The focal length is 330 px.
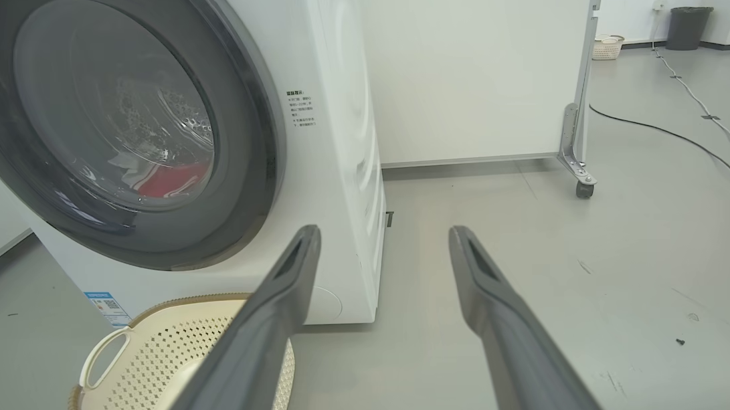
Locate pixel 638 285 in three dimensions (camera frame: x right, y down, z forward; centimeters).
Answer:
(52.4, 15.3, 59.0)

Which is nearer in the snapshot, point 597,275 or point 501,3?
point 597,275

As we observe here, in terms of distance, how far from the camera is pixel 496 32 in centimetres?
86.4

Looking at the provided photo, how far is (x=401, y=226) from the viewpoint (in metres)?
0.892

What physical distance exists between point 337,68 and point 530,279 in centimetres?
54.2

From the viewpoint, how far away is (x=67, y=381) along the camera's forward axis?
1.928 ft

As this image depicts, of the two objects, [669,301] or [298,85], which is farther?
[669,301]

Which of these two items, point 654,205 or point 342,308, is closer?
point 342,308

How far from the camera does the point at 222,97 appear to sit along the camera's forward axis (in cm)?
38.8

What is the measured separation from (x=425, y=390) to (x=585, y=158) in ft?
3.142

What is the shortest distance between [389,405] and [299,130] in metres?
0.419

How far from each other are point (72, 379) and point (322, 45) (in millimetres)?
760

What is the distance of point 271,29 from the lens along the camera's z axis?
371 millimetres

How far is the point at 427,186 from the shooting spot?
1.072 metres

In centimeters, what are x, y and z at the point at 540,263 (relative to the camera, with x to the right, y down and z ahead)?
(38.0, 12.5, 68.5)

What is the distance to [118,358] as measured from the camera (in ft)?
1.590

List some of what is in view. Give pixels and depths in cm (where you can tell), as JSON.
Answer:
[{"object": "white washing machine", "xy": [337, 97], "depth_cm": 44.6}, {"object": "cream basket", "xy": [136, 366], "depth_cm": 51.1}, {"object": "black cable", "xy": [716, 156]}, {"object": "castor wheel", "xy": [583, 189], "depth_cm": 85.9}]

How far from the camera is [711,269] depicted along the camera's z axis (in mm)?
588
